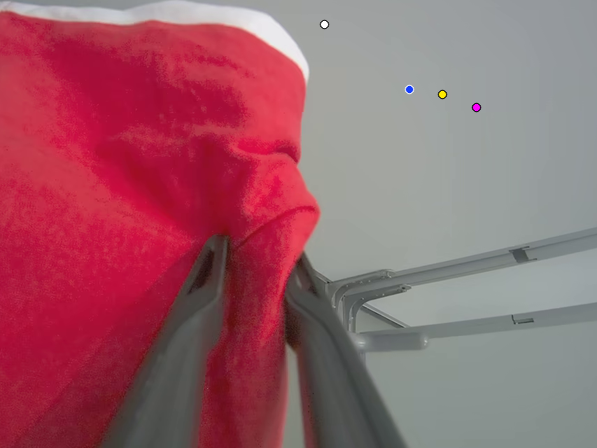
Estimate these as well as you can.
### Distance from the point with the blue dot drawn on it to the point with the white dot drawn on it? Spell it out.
Six inches.

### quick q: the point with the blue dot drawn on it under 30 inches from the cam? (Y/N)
Y.

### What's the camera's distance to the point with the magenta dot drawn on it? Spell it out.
Nineteen inches.

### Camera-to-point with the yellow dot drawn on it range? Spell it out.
Nineteen inches.

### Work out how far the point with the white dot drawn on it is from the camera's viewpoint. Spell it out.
Seventeen inches.

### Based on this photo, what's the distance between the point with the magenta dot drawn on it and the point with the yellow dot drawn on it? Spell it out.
Two inches.

